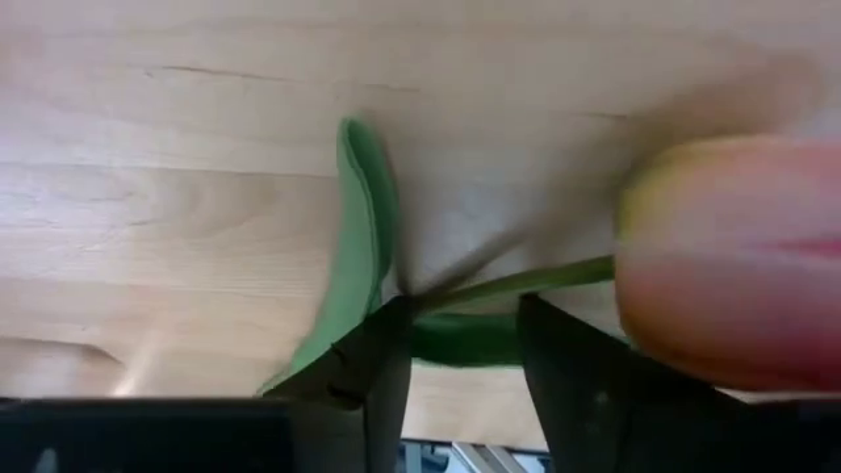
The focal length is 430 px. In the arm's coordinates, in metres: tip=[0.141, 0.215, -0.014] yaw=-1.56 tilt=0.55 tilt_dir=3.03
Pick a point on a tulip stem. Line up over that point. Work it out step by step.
Tulip stem: pixel (505, 284)
Spot straight below the gripper: (463, 308)
Offset right in the picture ≈ 0.009 m
Offset up in the picture ≈ 0.011 m
Picture right, in the arm's axes = (cos(yaw), sin(yaw)) = (cos(-1.56), sin(-1.56)) = (0.011, -1.000)
Picture up, in the arm's axes = (-sin(yaw), cos(yaw)) = (1.000, 0.011)
Move = offset right × picture right + offset up × picture up = 0.009 × (0.011, -1.000) + 0.011 × (1.000, 0.011) = (0.011, -0.009) m
Target = tip + move = (0.141, 0.215) + (0.011, -0.009) = (0.152, 0.206) m
Distance to move = √(0.011² + (-0.009)²) = 0.014 m
Lined up already (within 0.02 m)? 0.014 < 0.02, so yes
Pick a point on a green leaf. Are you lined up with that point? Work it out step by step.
Green leaf: pixel (358, 230)
Spot straight below the gripper: (463, 308)
Offset right in the picture ≈ -0.026 m
Offset up in the picture ≈ 0.023 m
Picture right, in the arm's axes = (cos(yaw), sin(yaw)) = (cos(-1.56), sin(-1.56)) = (0.011, -1.000)
Picture up, in the arm's axes = (-sin(yaw), cos(yaw)) = (1.000, 0.011)
Move = offset right × picture right + offset up × picture up = -0.026 × (0.011, -1.000) + 0.023 × (1.000, 0.011) = (0.023, 0.026) m
Target = tip + move = (0.141, 0.215) + (0.023, 0.026) = (0.164, 0.241) m
Distance to move = √(0.023² + 0.026²) = 0.035 m
Lined up (within 0.02 m)? 0.035 ≥ 0.02, so no
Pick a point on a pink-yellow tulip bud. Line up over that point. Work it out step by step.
Pink-yellow tulip bud: pixel (729, 256)
Spot straight below the gripper: (463, 308)
Offset right in the picture ≈ 0.037 m
Offset up in the picture ≈ 0.046 m
Picture right, in the arm's axes = (cos(yaw), sin(yaw)) = (cos(-1.56), sin(-1.56)) = (0.011, -1.000)
Picture up, in the arm's axes = (-sin(yaw), cos(yaw)) = (1.000, 0.011)
Move = offset right × picture right + offset up × picture up = 0.037 × (0.011, -1.000) + 0.046 × (1.000, 0.011) = (0.046, -0.036) m
Target = tip + move = (0.141, 0.215) + (0.046, -0.036) = (0.187, 0.179) m
Distance to move = √(0.046² + (-0.036)²) = 0.058 m
Lined up already (within 0.02 m)? 0.058 ≥ 0.02, so no
